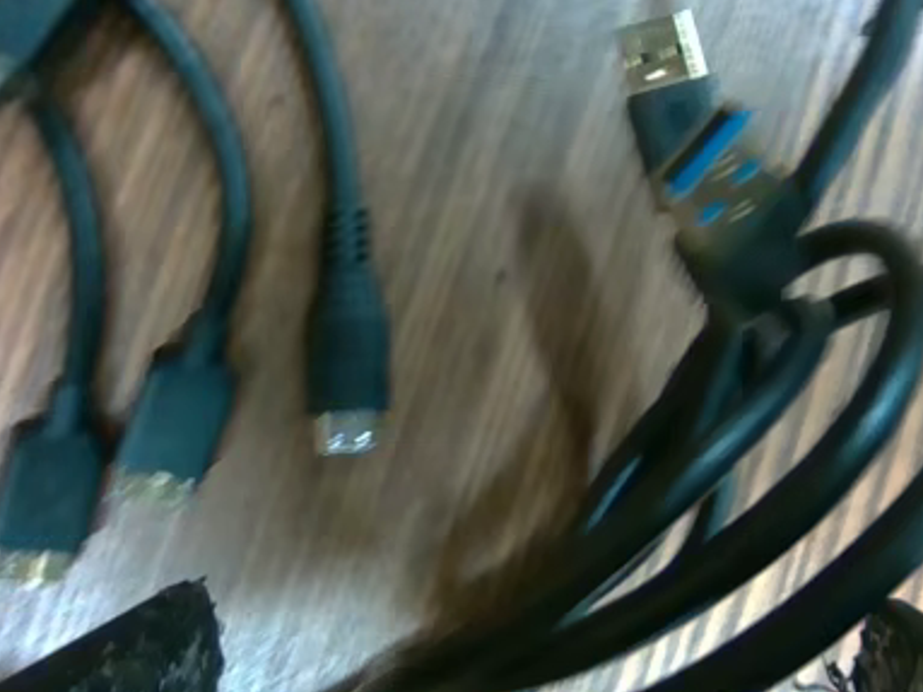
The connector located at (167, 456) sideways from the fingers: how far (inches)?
About 2.6 inches to the left, I think.
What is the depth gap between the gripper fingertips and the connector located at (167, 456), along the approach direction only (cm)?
Looks like 4.2 centimetres.
